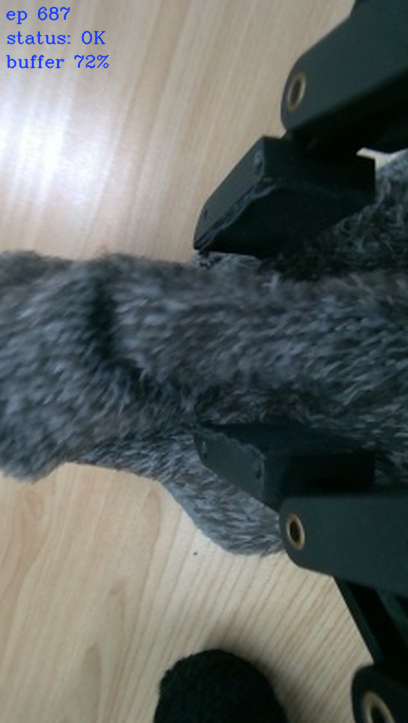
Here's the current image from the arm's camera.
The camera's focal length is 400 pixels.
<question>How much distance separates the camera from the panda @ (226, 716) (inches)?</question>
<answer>4.7</answer>
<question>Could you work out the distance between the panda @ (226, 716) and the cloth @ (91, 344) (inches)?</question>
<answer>4.8</answer>
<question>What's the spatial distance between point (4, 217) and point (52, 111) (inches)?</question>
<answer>2.1</answer>
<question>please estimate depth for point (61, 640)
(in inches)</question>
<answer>7.3</answer>
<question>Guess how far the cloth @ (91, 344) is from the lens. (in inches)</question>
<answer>3.5</answer>
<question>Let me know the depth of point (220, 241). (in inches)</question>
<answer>3.5</answer>
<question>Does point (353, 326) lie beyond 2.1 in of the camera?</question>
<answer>Yep</answer>
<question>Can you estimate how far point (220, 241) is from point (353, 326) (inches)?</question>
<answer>1.3</answer>
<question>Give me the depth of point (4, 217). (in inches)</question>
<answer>7.7</answer>
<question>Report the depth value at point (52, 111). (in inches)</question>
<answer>7.0</answer>
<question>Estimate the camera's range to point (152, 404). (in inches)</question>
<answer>3.7</answer>
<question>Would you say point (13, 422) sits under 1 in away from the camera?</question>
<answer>Nope</answer>
